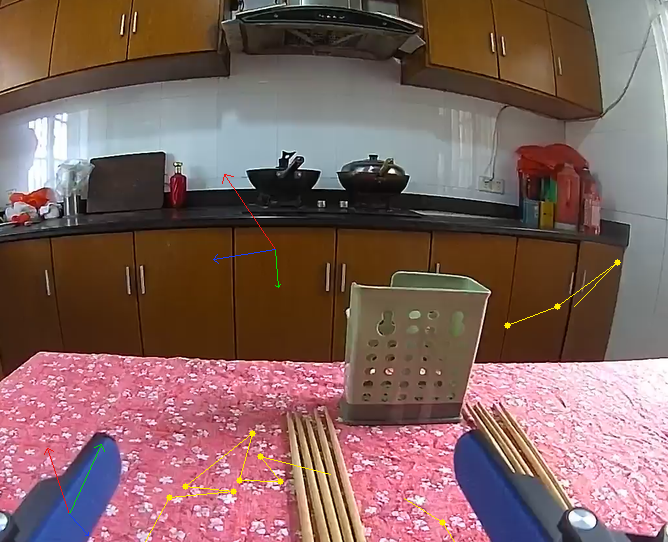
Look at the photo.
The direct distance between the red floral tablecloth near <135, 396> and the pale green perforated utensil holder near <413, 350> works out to 307 millimetres.
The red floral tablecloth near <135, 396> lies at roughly 397 millimetres from the camera.
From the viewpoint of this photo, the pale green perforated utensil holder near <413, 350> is 370 millimetres away.
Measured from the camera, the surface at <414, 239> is 1548 millimetres away.
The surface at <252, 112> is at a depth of 1900 millimetres.
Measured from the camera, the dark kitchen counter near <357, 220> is 1500 millimetres away.
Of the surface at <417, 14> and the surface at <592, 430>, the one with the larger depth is the surface at <417, 14>.
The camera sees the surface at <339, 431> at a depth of 369 millimetres.
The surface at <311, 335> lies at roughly 1558 millimetres from the camera.
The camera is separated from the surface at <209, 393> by 420 millimetres.
